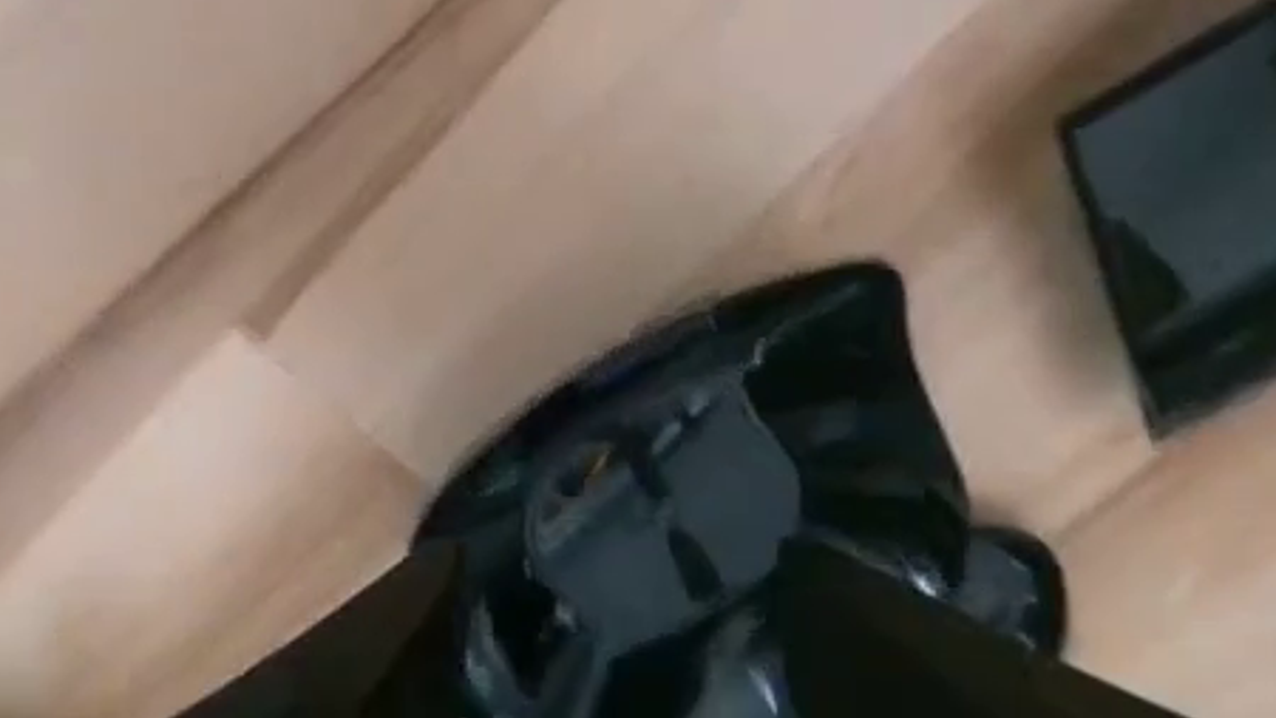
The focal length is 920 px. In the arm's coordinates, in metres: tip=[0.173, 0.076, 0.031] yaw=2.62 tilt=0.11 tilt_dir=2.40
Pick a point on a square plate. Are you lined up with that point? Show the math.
Square plate: at (1263, 166)
Where the gripper would land: (591, 477)
Offset right in the picture ≈ 0.108 m
Offset up in the picture ≈ 0.043 m
Picture right, in the arm's axes = (cos(yaw), sin(yaw)) = (cos(2.62), sin(2.62)) = (-0.867, 0.498)
Picture up, in the arm's axes = (-sin(yaw), cos(yaw)) = (-0.498, -0.867)
Move = offset right * picture right + offset up * picture up = 0.108 * (-0.867, 0.498) + 0.043 * (-0.498, -0.867) = (-0.115, 0.017) m
New position = tip + move = (0.173, 0.076) + (-0.115, 0.017) = (0.058, 0.093) m
Length of the move = sqrt((-0.115)^2 + 0.017^2) = 0.116 m
Lined up (within 0.02 m)? 0.116 >= 0.02, so no
